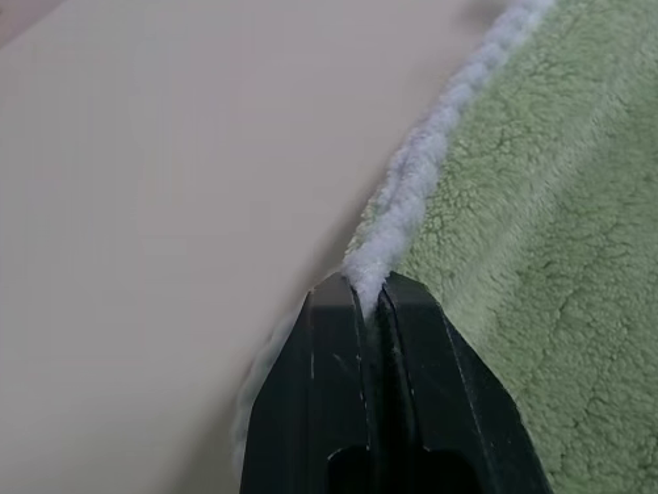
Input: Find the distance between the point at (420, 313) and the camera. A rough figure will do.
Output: 7 cm
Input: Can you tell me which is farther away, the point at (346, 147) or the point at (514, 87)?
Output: the point at (346, 147)
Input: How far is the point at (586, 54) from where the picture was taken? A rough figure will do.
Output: 12 cm
